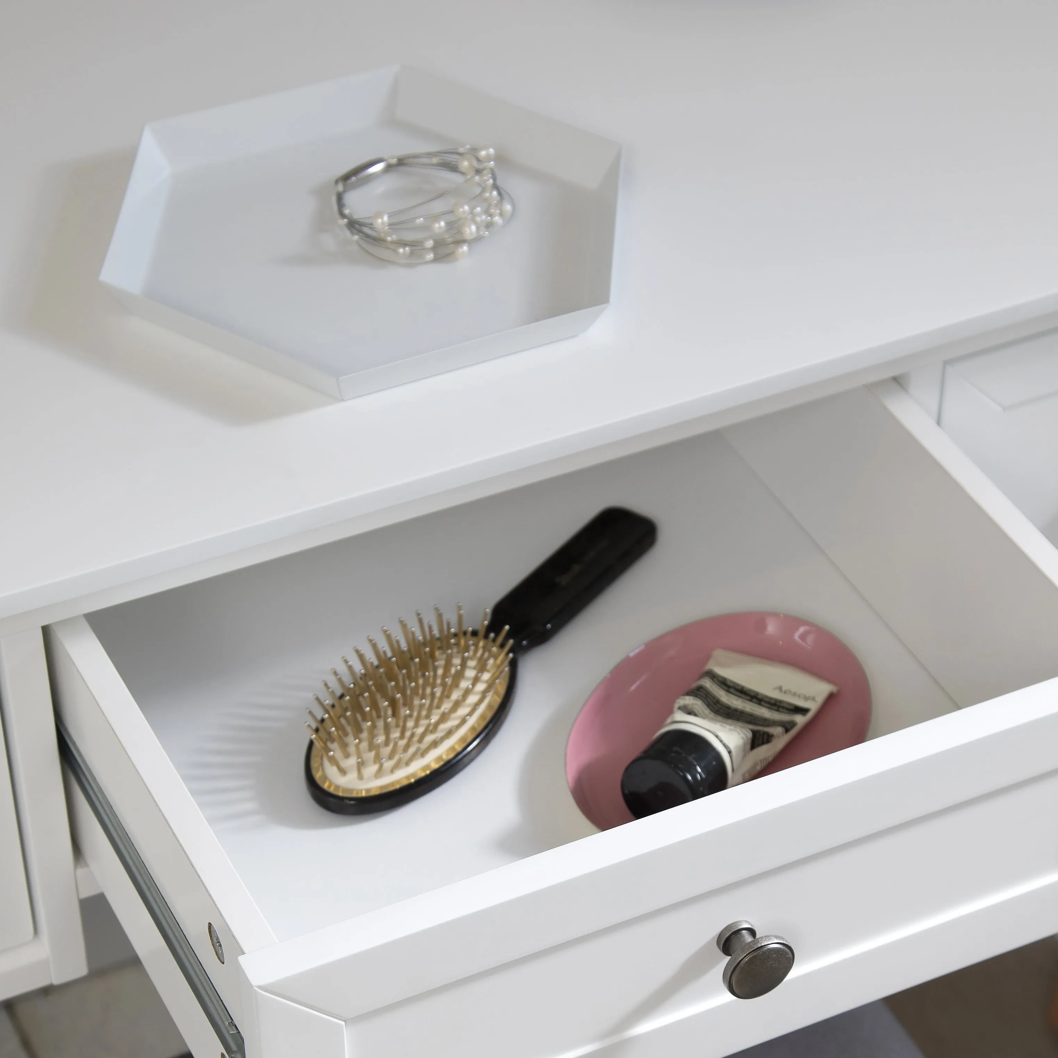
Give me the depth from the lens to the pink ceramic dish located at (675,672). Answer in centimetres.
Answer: That's 106.4 cm.
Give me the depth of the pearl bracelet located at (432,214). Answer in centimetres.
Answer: That's 104.4 cm.
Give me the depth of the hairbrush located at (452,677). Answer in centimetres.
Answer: That's 102.6 cm.
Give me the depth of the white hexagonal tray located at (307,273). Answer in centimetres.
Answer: That's 102.7 cm.
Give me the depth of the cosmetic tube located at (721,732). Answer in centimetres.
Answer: That's 99.7 cm.
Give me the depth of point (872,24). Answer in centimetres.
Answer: That's 115.9 cm.
